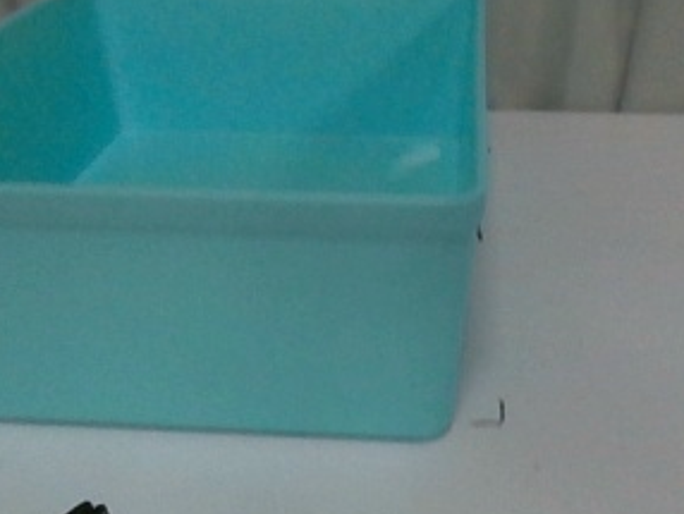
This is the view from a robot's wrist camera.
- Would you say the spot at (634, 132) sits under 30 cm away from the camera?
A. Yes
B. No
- B
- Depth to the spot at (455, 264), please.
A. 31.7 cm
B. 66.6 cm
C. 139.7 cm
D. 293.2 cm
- A
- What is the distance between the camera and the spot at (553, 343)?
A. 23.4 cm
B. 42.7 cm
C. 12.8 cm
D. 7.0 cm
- B
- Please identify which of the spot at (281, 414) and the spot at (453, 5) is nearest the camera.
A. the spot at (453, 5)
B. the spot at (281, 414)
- B
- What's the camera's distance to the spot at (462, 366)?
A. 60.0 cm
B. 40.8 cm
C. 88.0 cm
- B
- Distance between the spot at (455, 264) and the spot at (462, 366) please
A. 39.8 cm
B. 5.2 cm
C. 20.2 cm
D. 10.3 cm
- D
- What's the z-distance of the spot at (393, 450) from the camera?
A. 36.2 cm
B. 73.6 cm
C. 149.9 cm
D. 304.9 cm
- A
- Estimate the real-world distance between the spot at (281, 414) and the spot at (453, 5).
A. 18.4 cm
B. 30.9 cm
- B
